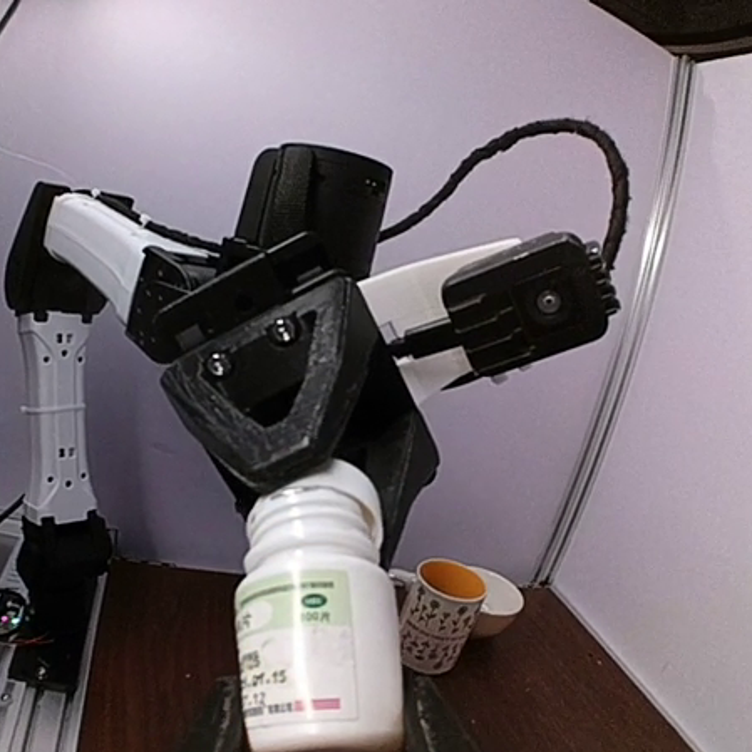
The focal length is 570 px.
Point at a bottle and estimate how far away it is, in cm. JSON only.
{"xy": [315, 598], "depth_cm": 8.8}
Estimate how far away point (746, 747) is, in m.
0.461
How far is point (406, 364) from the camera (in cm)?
19.7
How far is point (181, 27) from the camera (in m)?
0.574
